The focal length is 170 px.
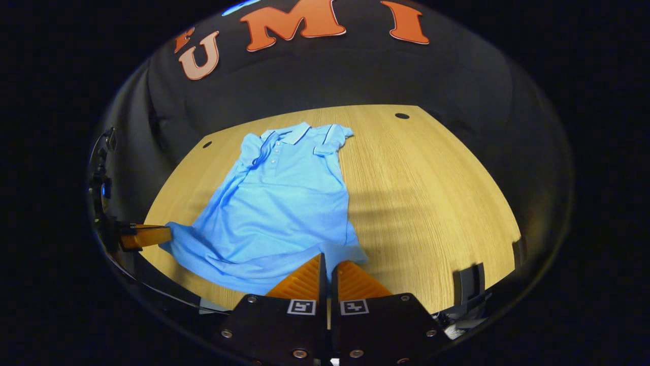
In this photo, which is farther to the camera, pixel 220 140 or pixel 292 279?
pixel 220 140

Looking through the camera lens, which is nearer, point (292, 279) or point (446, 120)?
point (292, 279)

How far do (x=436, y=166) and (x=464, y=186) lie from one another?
81 mm

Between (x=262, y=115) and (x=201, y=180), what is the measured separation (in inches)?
16.54

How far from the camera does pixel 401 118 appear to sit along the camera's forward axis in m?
0.455

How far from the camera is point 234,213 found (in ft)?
0.909

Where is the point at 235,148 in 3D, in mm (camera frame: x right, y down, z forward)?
(-308, -149, 480)

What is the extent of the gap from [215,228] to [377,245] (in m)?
0.292

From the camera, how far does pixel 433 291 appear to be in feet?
0.446

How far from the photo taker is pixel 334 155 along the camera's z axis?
13.43 inches

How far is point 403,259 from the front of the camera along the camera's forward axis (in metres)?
0.182

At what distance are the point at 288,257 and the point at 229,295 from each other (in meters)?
0.133

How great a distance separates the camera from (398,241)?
202mm

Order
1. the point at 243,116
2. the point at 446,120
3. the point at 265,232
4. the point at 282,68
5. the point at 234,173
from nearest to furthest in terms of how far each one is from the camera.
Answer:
the point at 265,232
the point at 234,173
the point at 282,68
the point at 446,120
the point at 243,116

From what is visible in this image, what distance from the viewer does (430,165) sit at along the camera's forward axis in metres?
0.292

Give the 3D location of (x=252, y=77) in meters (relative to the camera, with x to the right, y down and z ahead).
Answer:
(-0.284, -0.480, 0.439)

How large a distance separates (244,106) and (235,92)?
0.289 ft

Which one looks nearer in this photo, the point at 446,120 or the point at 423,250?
the point at 423,250

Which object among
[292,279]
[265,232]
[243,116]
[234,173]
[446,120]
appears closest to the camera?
[292,279]

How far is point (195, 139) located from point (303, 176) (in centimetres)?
79.8

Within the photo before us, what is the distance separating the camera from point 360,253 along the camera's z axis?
195 mm

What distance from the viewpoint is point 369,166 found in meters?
0.316

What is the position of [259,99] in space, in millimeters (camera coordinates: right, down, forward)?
(-278, -411, 542)
